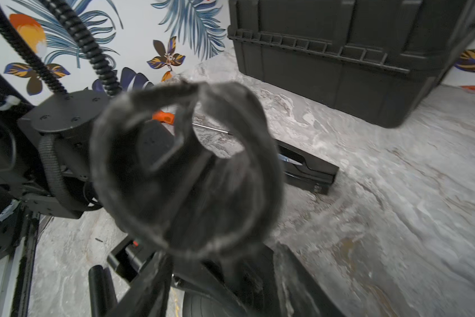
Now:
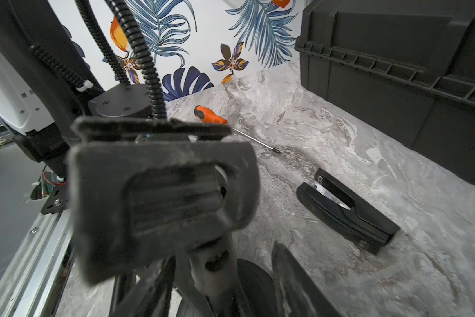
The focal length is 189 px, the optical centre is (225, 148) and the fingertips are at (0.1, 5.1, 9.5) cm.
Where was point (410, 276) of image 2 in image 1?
[352, 201]
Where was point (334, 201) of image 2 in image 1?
[289, 162]
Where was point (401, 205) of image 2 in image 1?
[335, 152]
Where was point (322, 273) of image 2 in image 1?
[292, 223]
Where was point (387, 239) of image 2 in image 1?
[332, 179]
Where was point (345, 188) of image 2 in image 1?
[295, 149]
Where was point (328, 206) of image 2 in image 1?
[285, 167]
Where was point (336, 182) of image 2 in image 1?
[287, 146]
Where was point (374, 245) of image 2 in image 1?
[324, 187]
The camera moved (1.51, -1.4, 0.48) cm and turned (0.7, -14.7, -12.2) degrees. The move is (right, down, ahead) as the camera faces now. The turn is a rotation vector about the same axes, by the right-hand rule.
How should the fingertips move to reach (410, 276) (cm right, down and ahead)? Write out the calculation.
Same point in image 1: (352, 201)
Lens distortion: small, but non-square pixels can throw off triangulation
Depth ~ 18.7 cm
Right of the camera ~ 18.4 cm
Down from the camera ~ 11.7 cm
Offset = (right, down, depth) - fingertips = (18.4, 11.7, 18.7) - (0.1, 5.1, 9.5) = (18.3, 6.6, 9.2) cm
Would the fingertips close on that exact spot? no
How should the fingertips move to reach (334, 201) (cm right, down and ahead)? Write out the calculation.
Same point in image 1: (289, 162)
Lens distortion: small, but non-square pixels can throw off triangulation
Depth ~ 23.0 cm
Right of the camera ~ 13.3 cm
Down from the camera ~ 6.0 cm
Offset = (right, down, depth) - fingertips = (13.3, 6.0, 23.0) - (0.1, 5.1, 9.5) = (13.2, 0.9, 13.5) cm
Would the fingertips close on that exact spot? no
